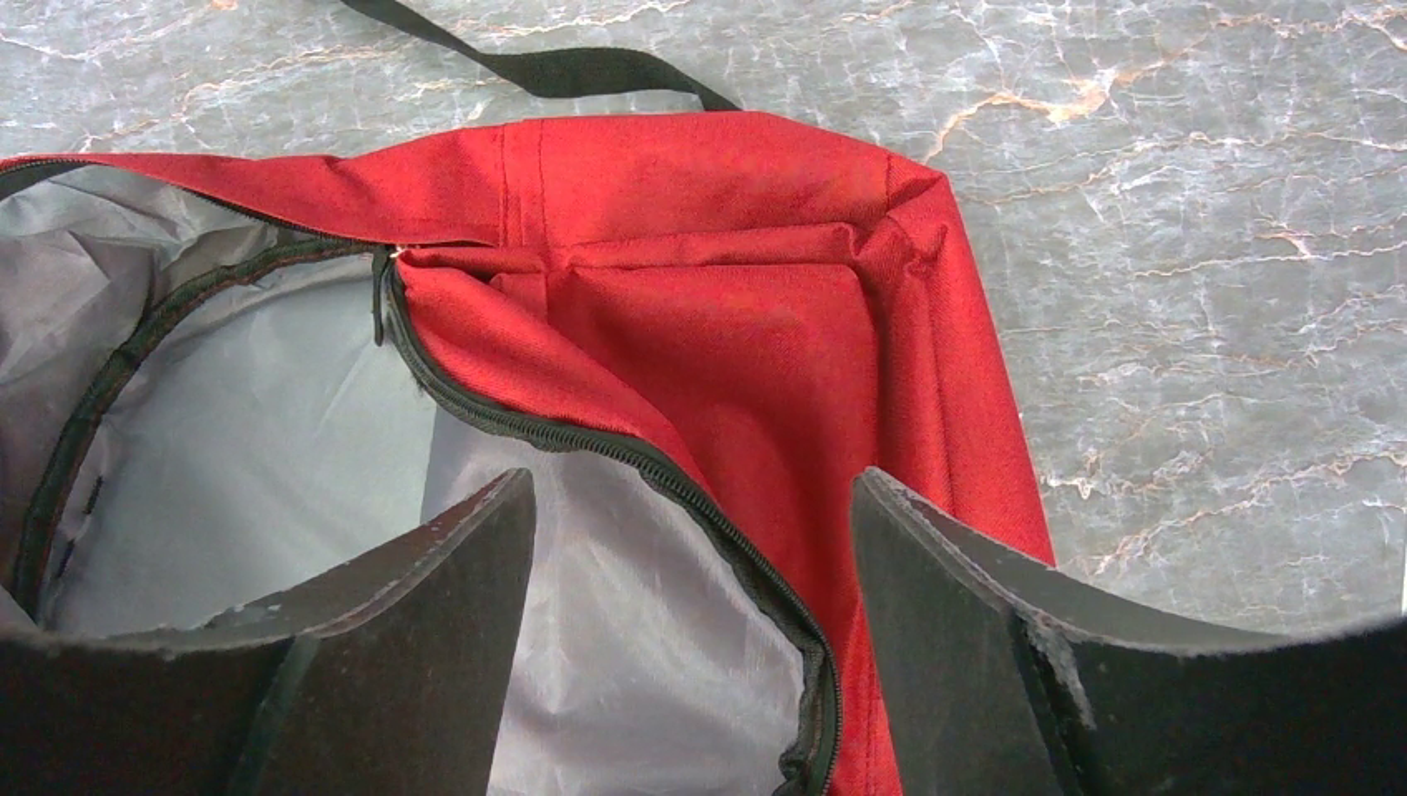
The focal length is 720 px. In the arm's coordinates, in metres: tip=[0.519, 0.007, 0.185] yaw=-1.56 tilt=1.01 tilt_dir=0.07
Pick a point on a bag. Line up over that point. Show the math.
Bag: at (569, 340)
Going straight down, the gripper lands at: (726, 483)
Error right in the picture ≈ -0.057 m
Error up in the picture ≈ 0.054 m
Picture right, in the arm's axes = (cos(yaw), sin(yaw)) = (cos(-1.56), sin(-1.56)) = (0.011, -1.000)
Picture up, in the arm's axes = (-sin(yaw), cos(yaw)) = (1.000, 0.011)
Move = error right * picture right + error up * picture up = -0.057 * (0.011, -1.000) + 0.054 * (1.000, 0.011) = (0.053, 0.058) m
New position = tip + move = (0.519, 0.007) + (0.053, 0.058) = (0.572, 0.065) m
Length of the move = sqrt(0.053^2 + 0.058^2) = 0.079 m
Lined up before the move (within 0.02 m)? 0.079 >= 0.02, so no
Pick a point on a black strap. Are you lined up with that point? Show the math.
Black strap: at (583, 70)
Going straight down, the gripper lands at: (726, 483)
Error right in the picture ≈ -0.066 m
Error up in the picture ≈ 0.189 m
Picture right, in the arm's axes = (cos(yaw), sin(yaw)) = (cos(-1.56), sin(-1.56)) = (0.011, -1.000)
Picture up, in the arm's axes = (-sin(yaw), cos(yaw)) = (1.000, 0.011)
Move = error right * picture right + error up * picture up = -0.066 * (0.011, -1.000) + 0.189 * (1.000, 0.011) = (0.188, 0.068) m
New position = tip + move = (0.519, 0.007) + (0.188, 0.068) = (0.707, 0.075) m
Length of the move = sqrt(0.188^2 + 0.068^2) = 0.200 m
Lined up (within 0.02 m)? 0.200 >= 0.02, so no
